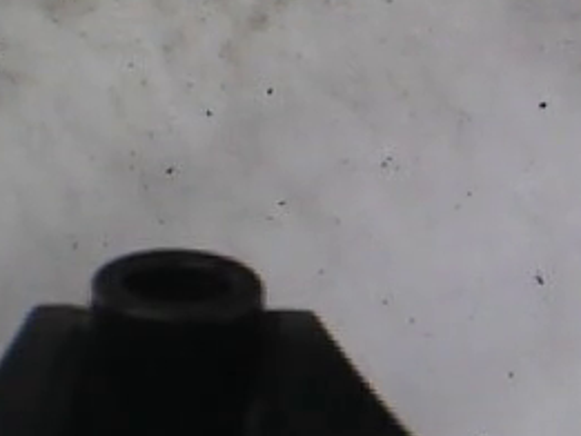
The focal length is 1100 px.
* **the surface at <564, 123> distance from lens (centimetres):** 30.5
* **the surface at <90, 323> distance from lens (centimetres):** 11.0
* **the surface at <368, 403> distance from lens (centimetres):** 9.8
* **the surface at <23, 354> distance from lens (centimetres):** 10.2
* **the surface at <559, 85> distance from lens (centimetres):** 30.7
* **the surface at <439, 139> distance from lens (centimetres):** 29.6
